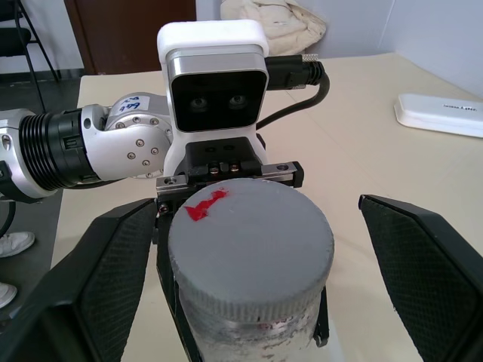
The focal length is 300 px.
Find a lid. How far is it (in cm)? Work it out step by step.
Pixel: (252, 243)
Opposite edges: (170, 250), (333, 250)
Span in pixels = 333 - 170 = 163 px
Real span ≈ 4.4 cm
Distance = focal length · real span / span in pixels = 300 · 4.4 / 163 = 8.1 cm
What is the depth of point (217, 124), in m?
0.149
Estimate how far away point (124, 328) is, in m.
0.072
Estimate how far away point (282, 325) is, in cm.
7.5
